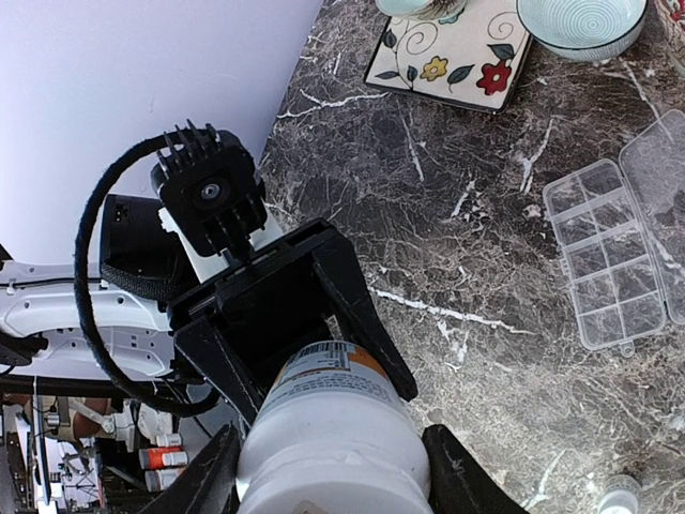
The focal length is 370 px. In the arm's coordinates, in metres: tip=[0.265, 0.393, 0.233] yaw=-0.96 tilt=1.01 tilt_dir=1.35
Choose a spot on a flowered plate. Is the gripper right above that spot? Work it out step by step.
Flowered plate: pixel (465, 59)
Going straight down, the gripper lands at: (548, 369)
Offset right in the picture ≈ -0.028 m
Offset up in the picture ≈ 0.299 m
Picture right, in the arm's axes = (cos(yaw), sin(yaw)) = (cos(-0.96), sin(-0.96)) = (0.574, -0.819)
Picture up, in the arm's axes = (-sin(yaw), cos(yaw)) = (0.819, 0.574)
Move = offset right · picture right + offset up · picture up = -0.028 · (0.574, -0.819) + 0.299 · (0.819, 0.574) = (0.229, 0.195) m
Target = tip + move = (0.265, 0.393) + (0.229, 0.195) = (0.494, 0.588) m
Length of the move = √(0.229² + 0.195²) = 0.301 m
Lined up (within 0.02 m)? 0.301 ≥ 0.02, so no
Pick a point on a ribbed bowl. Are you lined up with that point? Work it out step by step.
Ribbed bowl: pixel (579, 29)
Going straight down, the gripper lands at: (548, 369)
Offset right in the picture ≈ 0.093 m
Offset up in the picture ≈ 0.268 m
Picture right, in the arm's axes = (cos(yaw), sin(yaw)) = (cos(-0.96), sin(-0.96)) = (0.574, -0.819)
Picture up, in the arm's axes = (-sin(yaw), cos(yaw)) = (0.819, 0.574)
Move = offset right · picture right + offset up · picture up = 0.093 · (0.574, -0.819) + 0.268 · (0.819, 0.574) = (0.273, 0.078) m
Target = tip + move = (0.265, 0.393) + (0.273, 0.078) = (0.538, 0.471) m
Length of the move = √(0.273² + 0.078²) = 0.284 m
Lined up (within 0.02 m)? 0.284 ≥ 0.02, so no
